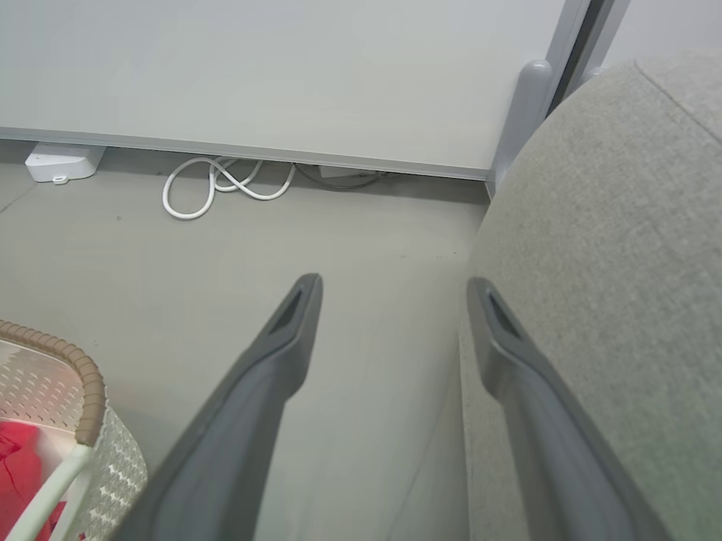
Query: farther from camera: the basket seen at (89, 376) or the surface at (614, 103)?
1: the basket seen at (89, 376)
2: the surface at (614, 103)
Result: 1
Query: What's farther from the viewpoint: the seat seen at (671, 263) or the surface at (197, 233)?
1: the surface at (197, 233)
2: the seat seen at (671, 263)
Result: 1
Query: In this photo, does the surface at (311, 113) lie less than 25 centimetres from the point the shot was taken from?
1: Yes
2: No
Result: 2
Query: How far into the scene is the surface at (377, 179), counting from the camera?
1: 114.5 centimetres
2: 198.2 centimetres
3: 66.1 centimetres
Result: 3
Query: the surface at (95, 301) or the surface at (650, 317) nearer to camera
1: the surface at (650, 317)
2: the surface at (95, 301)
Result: 1
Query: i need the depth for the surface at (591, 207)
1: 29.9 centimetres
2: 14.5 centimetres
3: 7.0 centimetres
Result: 2
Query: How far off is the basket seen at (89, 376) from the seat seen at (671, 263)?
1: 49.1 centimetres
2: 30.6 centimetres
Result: 2
